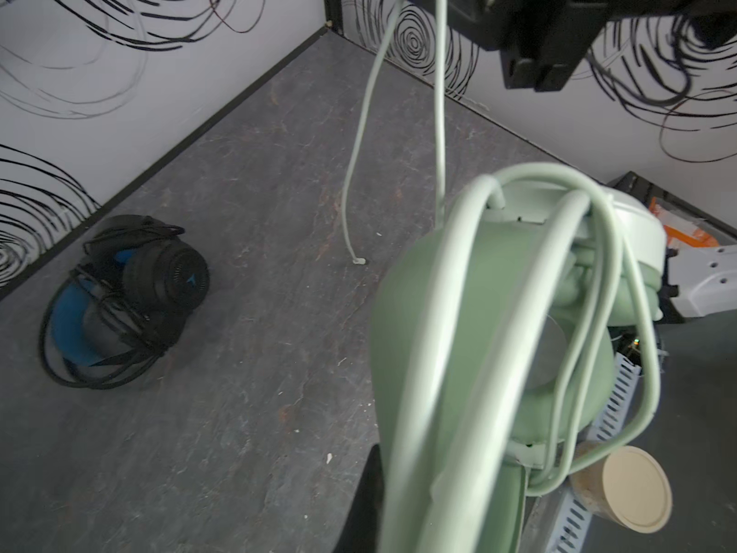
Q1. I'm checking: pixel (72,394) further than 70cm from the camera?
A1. nope

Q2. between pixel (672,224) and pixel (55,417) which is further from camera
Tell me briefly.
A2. My answer is pixel (672,224).

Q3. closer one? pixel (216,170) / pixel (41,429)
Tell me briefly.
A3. The closer one is pixel (41,429).

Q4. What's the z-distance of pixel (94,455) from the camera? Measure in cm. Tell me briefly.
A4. Depth: 41.9cm.

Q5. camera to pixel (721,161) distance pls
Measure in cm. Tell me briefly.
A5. I'd estimate 46.2cm.

